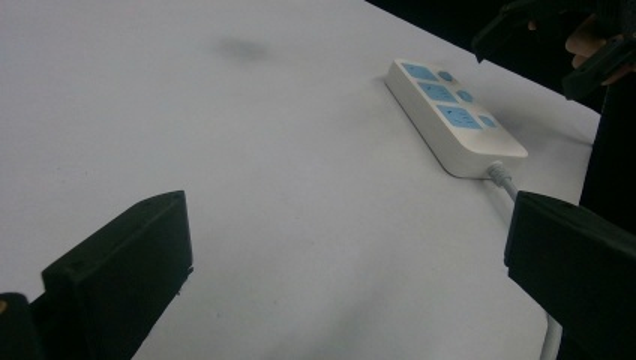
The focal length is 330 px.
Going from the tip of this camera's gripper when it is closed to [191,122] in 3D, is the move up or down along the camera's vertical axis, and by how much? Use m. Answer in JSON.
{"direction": "up", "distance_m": 0.051}

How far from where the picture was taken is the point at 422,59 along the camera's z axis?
464 mm

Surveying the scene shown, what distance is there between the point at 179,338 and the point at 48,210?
3.86 inches

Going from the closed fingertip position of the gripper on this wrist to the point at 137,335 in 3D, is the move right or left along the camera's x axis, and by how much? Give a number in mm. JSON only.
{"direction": "left", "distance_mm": 47}

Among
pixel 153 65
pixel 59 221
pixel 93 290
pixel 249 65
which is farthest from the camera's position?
pixel 249 65

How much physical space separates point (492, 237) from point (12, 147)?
0.31m

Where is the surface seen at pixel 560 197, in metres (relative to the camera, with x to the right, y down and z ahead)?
(0.223, 0.016, 0.297)

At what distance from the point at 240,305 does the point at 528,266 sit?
0.12 m

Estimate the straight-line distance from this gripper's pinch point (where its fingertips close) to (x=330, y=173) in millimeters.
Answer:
127

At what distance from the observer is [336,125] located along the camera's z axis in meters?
0.29

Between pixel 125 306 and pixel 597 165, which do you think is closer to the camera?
pixel 125 306

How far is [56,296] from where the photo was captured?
0.05 meters

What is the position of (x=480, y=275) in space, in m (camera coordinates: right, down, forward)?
(0.103, 0.060, 0.206)

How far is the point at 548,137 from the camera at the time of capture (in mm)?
383

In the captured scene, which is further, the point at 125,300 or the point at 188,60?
the point at 188,60

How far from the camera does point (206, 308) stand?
0.15m

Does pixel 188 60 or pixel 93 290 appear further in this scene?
pixel 188 60

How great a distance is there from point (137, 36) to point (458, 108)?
31.4 cm

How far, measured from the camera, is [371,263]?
0.19 m

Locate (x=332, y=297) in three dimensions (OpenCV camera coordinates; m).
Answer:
(0.007, 0.061, 0.170)

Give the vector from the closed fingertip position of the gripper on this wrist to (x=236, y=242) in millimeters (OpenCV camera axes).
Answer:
(-55, 27, 66)

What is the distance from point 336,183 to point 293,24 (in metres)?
0.29

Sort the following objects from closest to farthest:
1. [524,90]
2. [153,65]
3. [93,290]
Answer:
[93,290], [153,65], [524,90]

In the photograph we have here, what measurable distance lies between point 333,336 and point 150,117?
0.19 meters

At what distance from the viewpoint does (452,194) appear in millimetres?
258

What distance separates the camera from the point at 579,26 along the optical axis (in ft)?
0.93

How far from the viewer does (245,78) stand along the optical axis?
1.006ft
